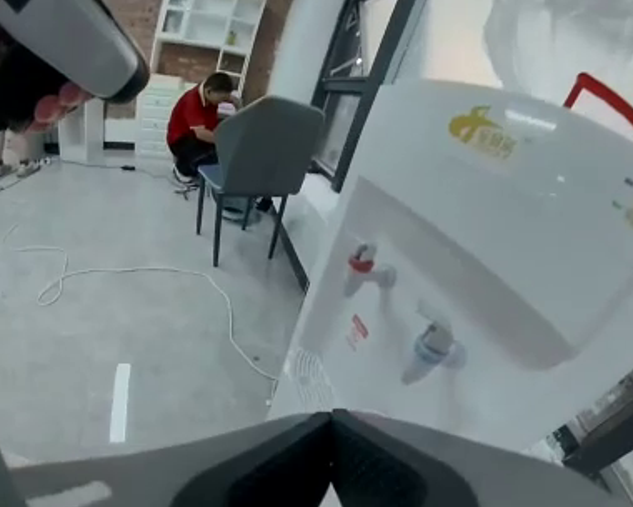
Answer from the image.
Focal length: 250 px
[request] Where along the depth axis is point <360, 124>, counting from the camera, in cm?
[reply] Estimated at 139.5 centimeters.
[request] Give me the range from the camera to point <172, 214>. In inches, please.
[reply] It's 62.3 inches away.
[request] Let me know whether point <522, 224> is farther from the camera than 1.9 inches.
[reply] Yes.
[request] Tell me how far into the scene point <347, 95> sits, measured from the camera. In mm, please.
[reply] Close to 1836 millimeters.
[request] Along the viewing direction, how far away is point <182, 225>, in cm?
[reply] I'd estimate 148.5 centimeters.
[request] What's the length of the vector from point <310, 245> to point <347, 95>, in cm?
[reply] Approximately 137.1 centimeters.
